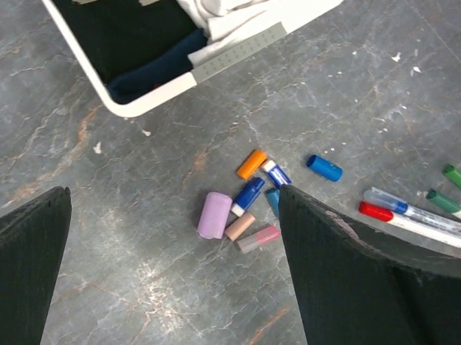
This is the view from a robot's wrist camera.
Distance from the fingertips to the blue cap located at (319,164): 24 centimetres.
